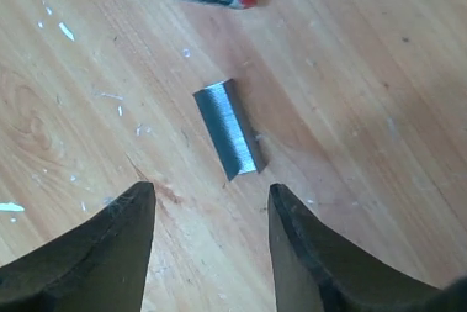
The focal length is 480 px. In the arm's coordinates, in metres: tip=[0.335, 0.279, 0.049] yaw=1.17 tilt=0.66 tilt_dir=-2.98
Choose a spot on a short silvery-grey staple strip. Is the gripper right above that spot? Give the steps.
Short silvery-grey staple strip: at (218, 104)
Going straight down, the gripper lands at: (241, 165)
Offset right in the picture ≈ -0.009 m
Offset up in the picture ≈ 0.021 m
Picture right, in the arm's axes = (cos(yaw), sin(yaw)) = (cos(1.17), sin(1.17)) = (0.390, 0.921)
Picture up, in the arm's axes = (-sin(yaw), cos(yaw)) = (-0.921, 0.390)
Move = offset right · picture right + offset up · picture up = -0.009 · (0.390, 0.921) + 0.021 · (-0.921, 0.390) = (-0.023, 0.000) m
Target = tip + move = (0.335, 0.279) + (-0.023, 0.000) = (0.312, 0.279) m
Length of the move = √((-0.023)² + 0.000²) = 0.023 m
Lined up (within 0.02 m)? 0.023 ≥ 0.02, so no
